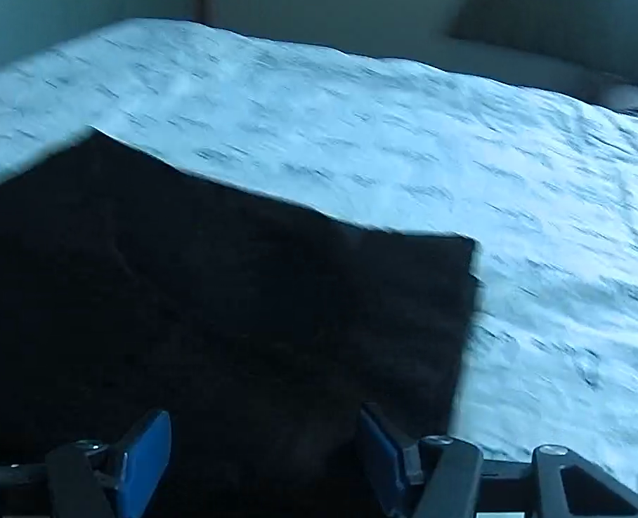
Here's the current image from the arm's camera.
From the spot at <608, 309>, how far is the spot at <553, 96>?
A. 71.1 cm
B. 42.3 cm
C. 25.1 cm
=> B
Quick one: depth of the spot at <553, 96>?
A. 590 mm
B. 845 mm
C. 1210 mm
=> A
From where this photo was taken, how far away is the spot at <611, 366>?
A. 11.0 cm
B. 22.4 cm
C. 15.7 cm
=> B
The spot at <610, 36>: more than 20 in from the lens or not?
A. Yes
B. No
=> A
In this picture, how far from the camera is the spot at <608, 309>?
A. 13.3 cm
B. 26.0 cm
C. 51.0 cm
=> B
